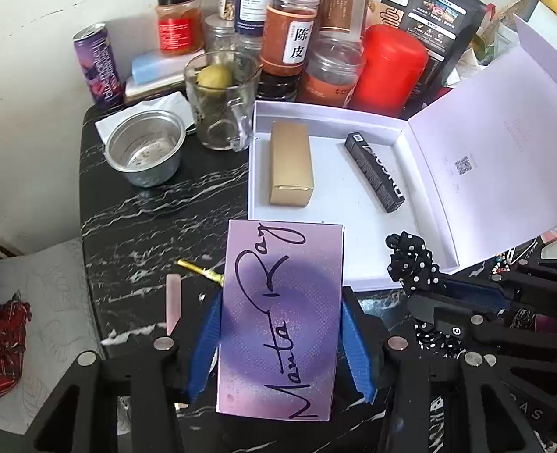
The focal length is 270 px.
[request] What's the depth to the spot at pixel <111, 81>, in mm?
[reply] Around 317 millimeters.
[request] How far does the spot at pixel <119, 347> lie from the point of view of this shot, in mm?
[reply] It's 219 millimeters away.
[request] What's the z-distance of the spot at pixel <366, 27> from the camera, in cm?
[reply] Somewhere near 30.5 centimeters.
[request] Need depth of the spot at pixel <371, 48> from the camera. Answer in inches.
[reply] It's about 11.7 inches away.
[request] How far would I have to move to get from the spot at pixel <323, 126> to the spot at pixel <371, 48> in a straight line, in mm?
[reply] I get 138 millimeters.
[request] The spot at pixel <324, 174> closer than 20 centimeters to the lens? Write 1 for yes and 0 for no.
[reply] 0
